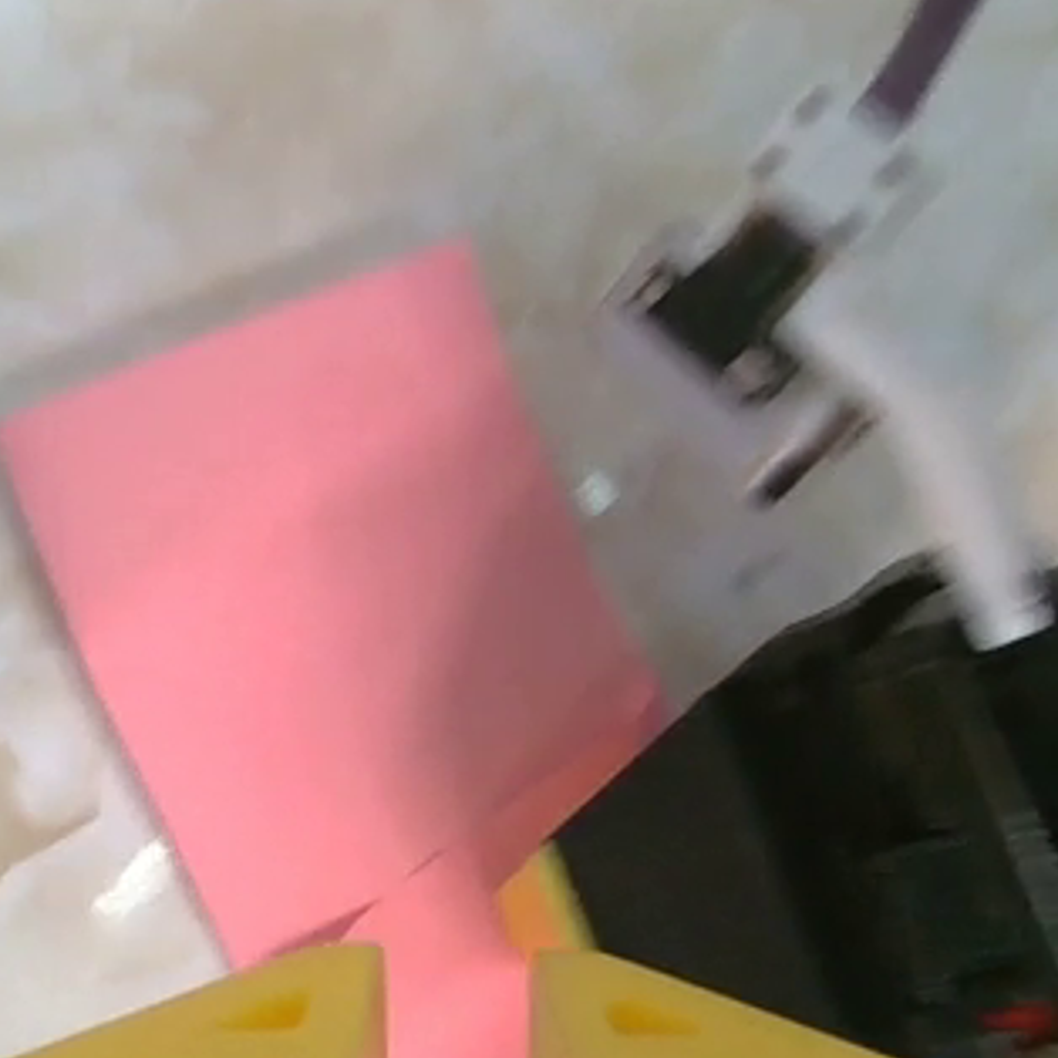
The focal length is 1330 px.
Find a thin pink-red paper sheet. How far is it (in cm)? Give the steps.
Pixel: (362, 665)
Endpoints: (204, 896), (657, 704)
Span in pixels = √((657 − 204)² + (896 − 704)²) = 492 px
Real span ≈ 9.3 cm
Distance from the camera = focal length × real span ÷ span in pixels = 1330 × 9.3 ÷ 492 = 25.1 cm
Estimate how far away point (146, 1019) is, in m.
0.08
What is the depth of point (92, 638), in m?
0.23
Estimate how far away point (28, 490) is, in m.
0.23
